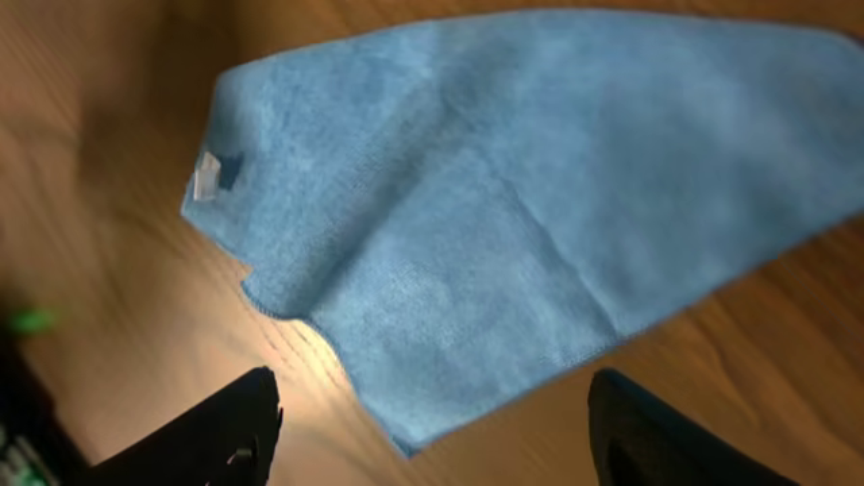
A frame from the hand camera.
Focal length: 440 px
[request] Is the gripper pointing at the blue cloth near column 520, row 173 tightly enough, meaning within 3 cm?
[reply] nope
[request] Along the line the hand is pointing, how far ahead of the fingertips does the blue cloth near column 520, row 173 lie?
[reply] 15.2 cm
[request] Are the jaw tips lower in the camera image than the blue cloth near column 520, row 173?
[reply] yep
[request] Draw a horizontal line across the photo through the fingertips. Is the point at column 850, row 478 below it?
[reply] yep
